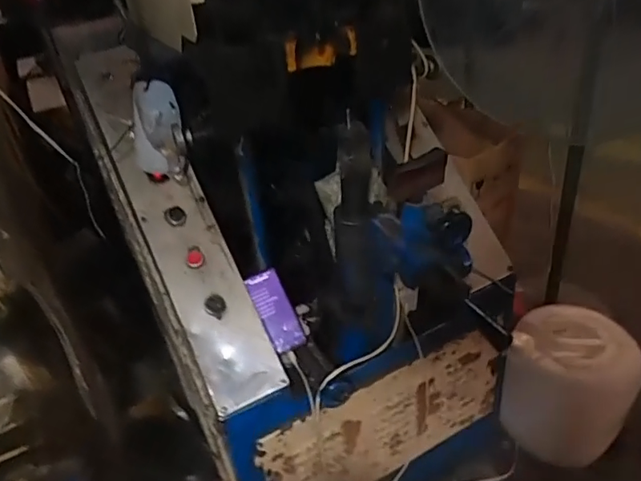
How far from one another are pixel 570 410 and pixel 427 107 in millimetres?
937

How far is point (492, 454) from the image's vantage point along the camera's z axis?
1375 millimetres

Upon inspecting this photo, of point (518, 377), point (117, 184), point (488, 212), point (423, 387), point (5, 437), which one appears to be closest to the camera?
point (5, 437)

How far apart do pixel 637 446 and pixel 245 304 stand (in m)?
1.110

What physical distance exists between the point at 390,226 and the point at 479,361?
0.508 metres

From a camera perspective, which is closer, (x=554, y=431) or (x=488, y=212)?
(x=554, y=431)

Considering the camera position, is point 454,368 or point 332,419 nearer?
point 332,419

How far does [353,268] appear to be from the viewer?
3.216ft

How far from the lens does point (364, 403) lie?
39.50 inches

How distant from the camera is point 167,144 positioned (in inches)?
36.17

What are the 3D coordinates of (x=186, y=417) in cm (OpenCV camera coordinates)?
(-28.5, 37.5, 112.1)

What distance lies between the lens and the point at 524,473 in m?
1.325

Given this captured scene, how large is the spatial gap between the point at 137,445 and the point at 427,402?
600 mm

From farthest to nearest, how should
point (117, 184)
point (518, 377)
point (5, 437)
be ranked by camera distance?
1. point (518, 377)
2. point (117, 184)
3. point (5, 437)

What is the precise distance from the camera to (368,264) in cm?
97.0

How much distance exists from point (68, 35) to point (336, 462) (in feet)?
3.544

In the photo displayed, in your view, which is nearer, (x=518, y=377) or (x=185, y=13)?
(x=185, y=13)

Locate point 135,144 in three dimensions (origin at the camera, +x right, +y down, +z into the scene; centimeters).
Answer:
(-32.0, -16.6, 91.5)

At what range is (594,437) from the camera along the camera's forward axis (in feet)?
4.315

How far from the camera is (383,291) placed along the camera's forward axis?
3.353 ft

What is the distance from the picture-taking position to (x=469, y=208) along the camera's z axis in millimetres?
1109

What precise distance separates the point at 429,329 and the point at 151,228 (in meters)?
0.574

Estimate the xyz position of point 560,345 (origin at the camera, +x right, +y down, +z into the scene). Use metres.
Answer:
(0.619, 0.272, 1.360)
